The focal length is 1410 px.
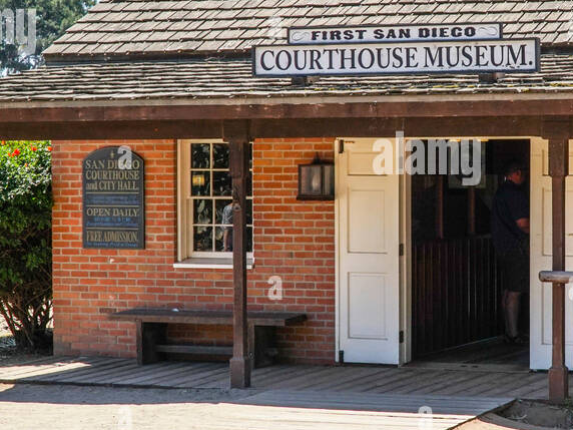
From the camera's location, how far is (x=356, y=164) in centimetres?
1361

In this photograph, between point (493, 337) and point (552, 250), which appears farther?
point (493, 337)

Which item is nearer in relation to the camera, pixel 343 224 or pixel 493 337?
pixel 343 224

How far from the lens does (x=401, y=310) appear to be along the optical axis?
533 inches

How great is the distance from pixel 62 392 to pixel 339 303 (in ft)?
9.15

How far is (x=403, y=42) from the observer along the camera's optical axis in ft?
39.5

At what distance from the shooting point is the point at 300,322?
1373 centimetres

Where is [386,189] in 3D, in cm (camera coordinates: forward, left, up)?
(1345, -95, 24)

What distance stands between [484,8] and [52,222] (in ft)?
16.3

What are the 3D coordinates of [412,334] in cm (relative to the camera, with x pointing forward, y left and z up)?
(1391, -124, -118)

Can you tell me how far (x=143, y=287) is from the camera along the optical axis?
14.4 meters

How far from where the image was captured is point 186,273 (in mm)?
14228

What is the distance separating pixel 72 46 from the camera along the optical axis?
49.5ft

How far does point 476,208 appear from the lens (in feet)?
51.8

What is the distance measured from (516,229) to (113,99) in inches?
163

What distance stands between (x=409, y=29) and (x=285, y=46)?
1103 mm

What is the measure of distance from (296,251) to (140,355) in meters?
1.84

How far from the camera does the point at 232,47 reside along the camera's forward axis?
14.3 m

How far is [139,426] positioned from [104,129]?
3.26 metres

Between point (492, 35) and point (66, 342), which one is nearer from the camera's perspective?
point (492, 35)

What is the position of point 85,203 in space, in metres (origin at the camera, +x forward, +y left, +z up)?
(14.65, 2.04, 0.11)
